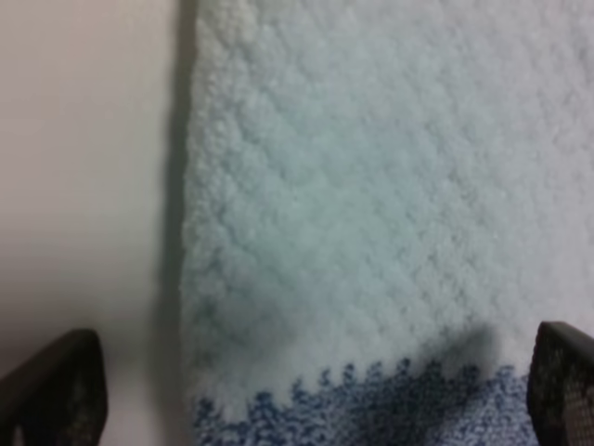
depth of the spot at column 428, row 193: 114 mm
closer to viewer the spot at column 471, row 413 vs the spot at column 336, row 37: the spot at column 336, row 37
depth of the spot at column 463, row 137: 114 mm
depth of the spot at column 542, row 170: 123 mm
measured depth of the spot at column 548, row 142: 122 mm
